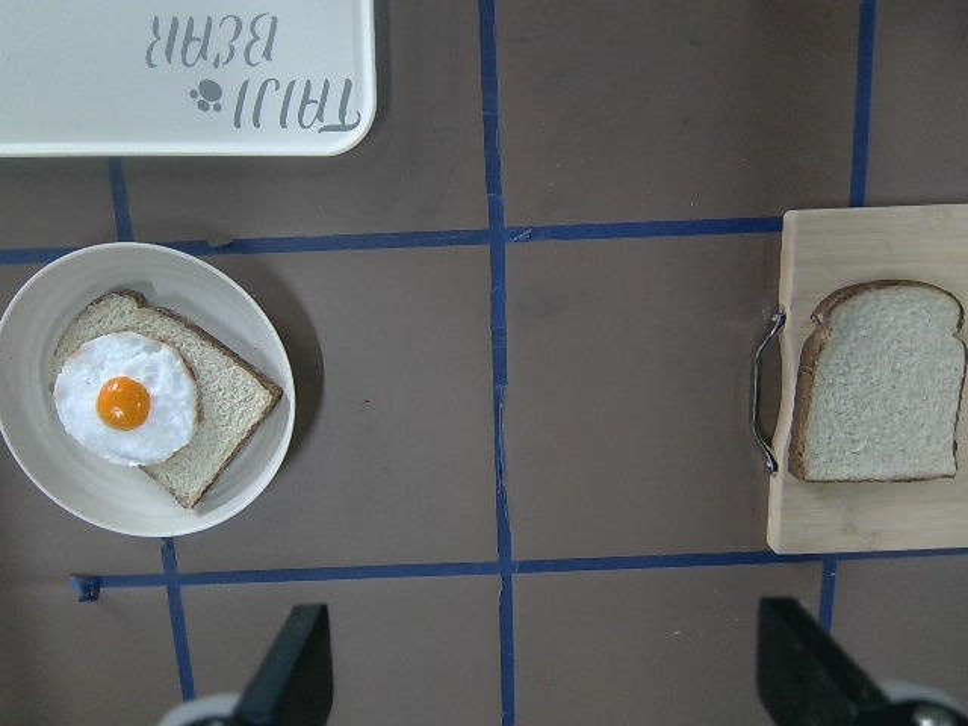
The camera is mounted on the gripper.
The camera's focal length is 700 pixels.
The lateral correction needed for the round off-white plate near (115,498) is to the left.
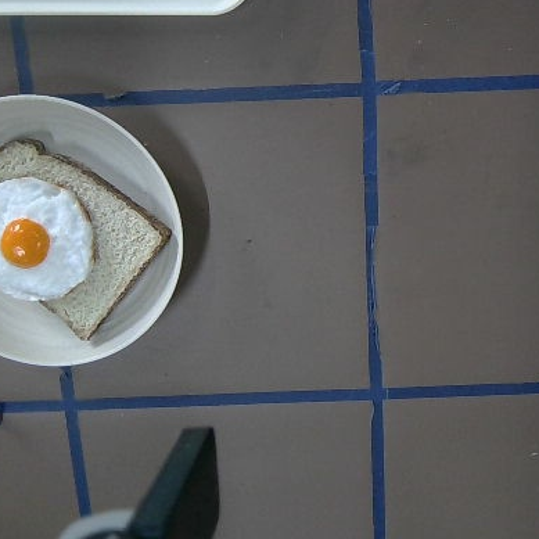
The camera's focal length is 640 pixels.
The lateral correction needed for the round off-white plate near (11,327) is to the left.
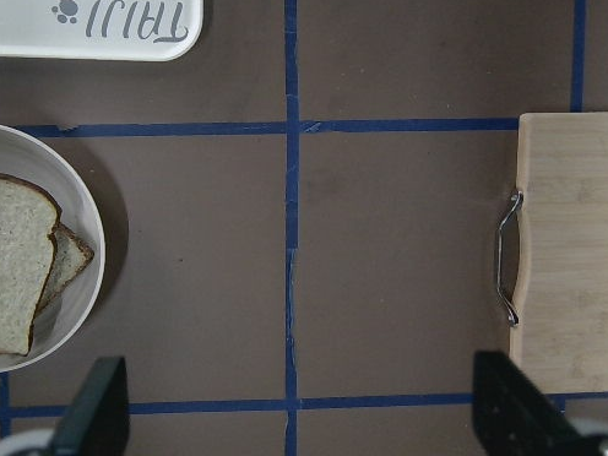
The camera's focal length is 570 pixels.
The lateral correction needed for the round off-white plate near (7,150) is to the left.
